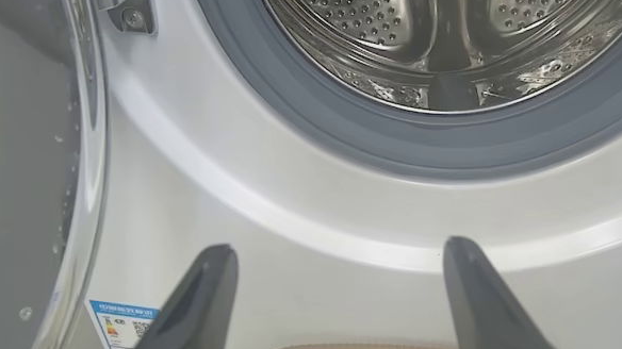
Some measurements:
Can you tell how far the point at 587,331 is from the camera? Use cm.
It's 43.6 cm away.
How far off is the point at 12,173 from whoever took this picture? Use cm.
Depth: 22.0 cm.
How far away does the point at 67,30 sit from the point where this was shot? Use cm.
About 17.3 cm.
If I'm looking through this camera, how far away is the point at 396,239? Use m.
Around 0.415 m.
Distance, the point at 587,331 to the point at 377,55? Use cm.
That's roughly 40.4 cm.
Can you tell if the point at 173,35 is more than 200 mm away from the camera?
Yep.
